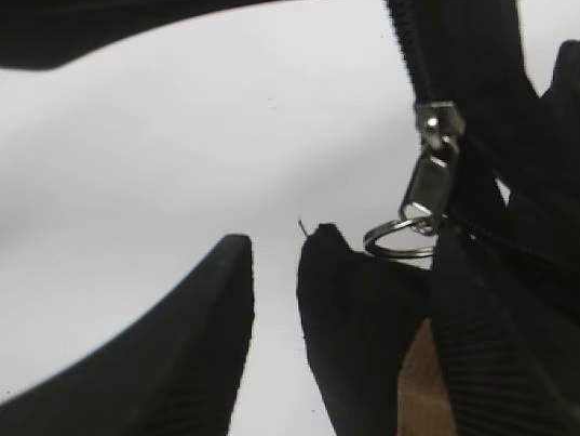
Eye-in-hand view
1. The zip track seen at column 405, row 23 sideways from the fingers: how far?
1.2 centimetres right.
